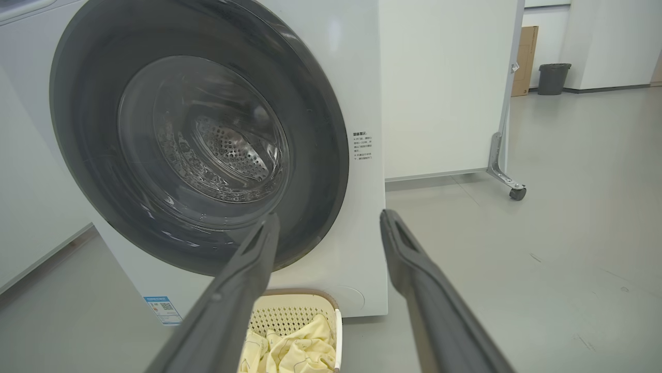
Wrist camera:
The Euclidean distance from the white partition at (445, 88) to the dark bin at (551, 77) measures 2767 millimeters.
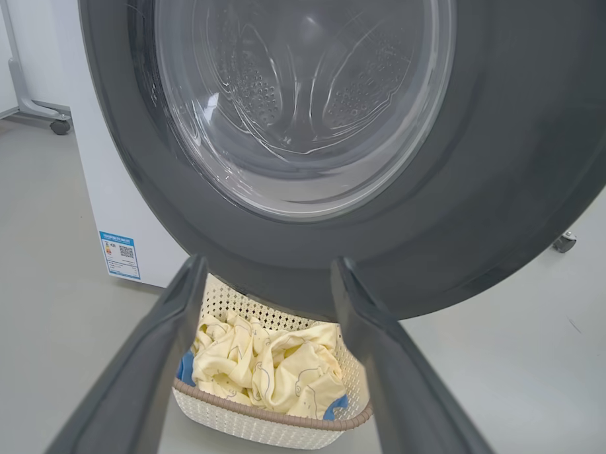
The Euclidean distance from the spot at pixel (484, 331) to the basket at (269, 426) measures 534 millimeters.
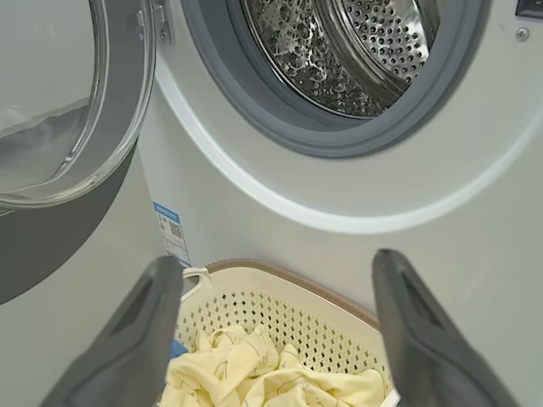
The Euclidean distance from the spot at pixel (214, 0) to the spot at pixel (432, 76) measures 251 millimeters.
